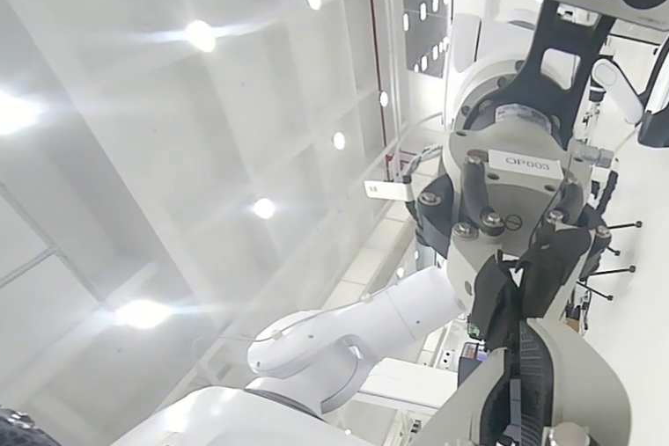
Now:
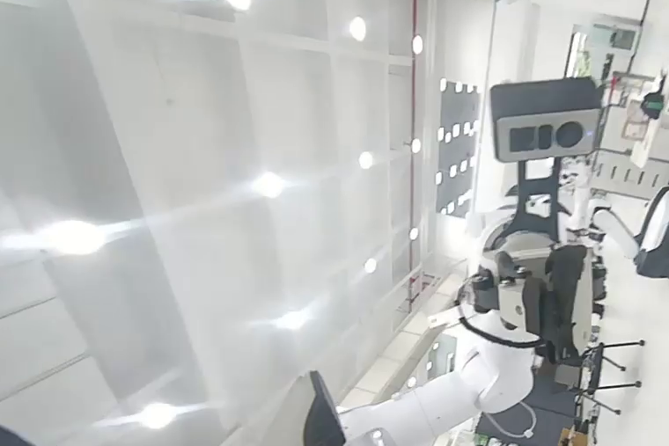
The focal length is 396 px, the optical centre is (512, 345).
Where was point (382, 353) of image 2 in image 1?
[367, 242]
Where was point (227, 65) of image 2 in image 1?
out of view
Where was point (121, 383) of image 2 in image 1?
[97, 281]
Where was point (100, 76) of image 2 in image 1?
out of view
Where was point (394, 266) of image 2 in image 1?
[366, 140]
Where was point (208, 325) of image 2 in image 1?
[169, 217]
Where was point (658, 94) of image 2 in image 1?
out of view
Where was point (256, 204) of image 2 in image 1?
[191, 61]
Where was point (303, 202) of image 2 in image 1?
[245, 58]
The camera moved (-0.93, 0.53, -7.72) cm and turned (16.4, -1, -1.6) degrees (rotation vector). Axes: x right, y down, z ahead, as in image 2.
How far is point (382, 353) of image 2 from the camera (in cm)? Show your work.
Match in image 1: (367, 242)
Lens distortion: small
With the camera's turn undone = (367, 242) rotated by (-16.4, 1, 1.6) degrees = (381, 354)
Shift in x = 381 − 382 = -1 px, too small to triangulate
Depth by eye ≈ 787.6 cm
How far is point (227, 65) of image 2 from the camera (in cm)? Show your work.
Match in image 1: out of view, so can't triangulate
Depth by eye ≈ 425.9 cm
